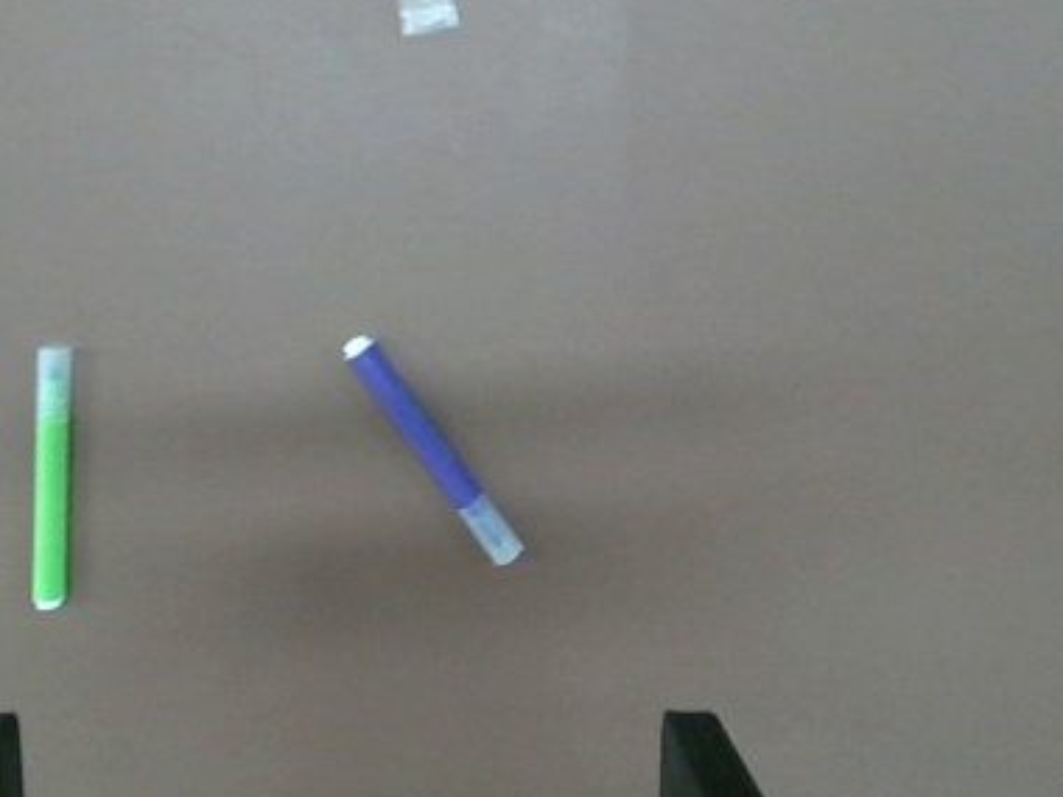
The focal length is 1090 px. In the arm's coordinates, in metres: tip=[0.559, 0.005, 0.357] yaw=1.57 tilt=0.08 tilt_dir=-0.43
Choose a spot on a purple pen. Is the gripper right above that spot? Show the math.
Purple pen: pixel (362, 350)
Going straight down, the gripper lands at: (416, 335)
Error right in the picture ≈ -0.025 m
Error up in the picture ≈ -0.006 m
Picture right, in the arm's axes = (cos(yaw), sin(yaw)) = (cos(1.57), sin(1.57)) = (0.001, 1.000)
Picture up, in the arm's axes = (-sin(yaw), cos(yaw)) = (-1.000, 0.001)
Move = error right × picture right + error up × picture up = -0.025 × (0.001, 1.000) + (-0.006) × (-1.000, 0.001) = (0.006, -0.025) m
New position = tip + move = (0.559, 0.005) + (0.006, -0.025) = (0.565, -0.020) m
Distance to move = √(0.006² + (-0.025)²) = 0.026 m
Lined up (within 0.02 m)? 0.026 ≥ 0.02, so no
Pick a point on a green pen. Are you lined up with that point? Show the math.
Green pen: pixel (51, 359)
Going straight down, the gripper lands at: (416, 335)
Error right in the picture ≈ -0.178 m
Error up in the picture ≈ -0.008 m
Picture right, in the arm's axes = (cos(yaw), sin(yaw)) = (cos(1.57), sin(1.57)) = (0.001, 1.000)
Picture up, in the arm's axes = (-sin(yaw), cos(yaw)) = (-1.000, 0.001)
Move = error right × picture right + error up × picture up = -0.178 × (0.001, 1.000) + (-0.008) × (-1.000, 0.001) = (0.008, -0.178) m
New position = tip + move = (0.559, 0.005) + (0.008, -0.178) = (0.567, -0.173) m
Distance to move = √(0.008² + (-0.178)²) = 0.178 m
Lined up (within 0.02 m)? 0.178 ≥ 0.02, so no
